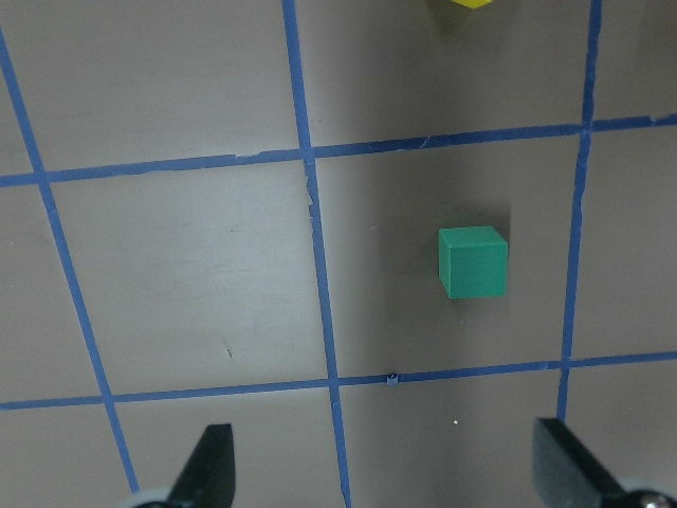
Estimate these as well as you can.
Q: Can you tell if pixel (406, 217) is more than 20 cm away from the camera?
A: Yes
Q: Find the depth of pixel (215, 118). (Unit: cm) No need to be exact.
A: 42 cm
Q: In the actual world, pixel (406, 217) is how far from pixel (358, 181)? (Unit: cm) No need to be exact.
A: 6 cm
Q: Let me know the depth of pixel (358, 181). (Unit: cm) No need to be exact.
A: 44 cm
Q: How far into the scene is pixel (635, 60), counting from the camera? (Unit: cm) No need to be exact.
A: 40 cm
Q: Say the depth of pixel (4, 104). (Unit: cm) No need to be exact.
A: 42 cm
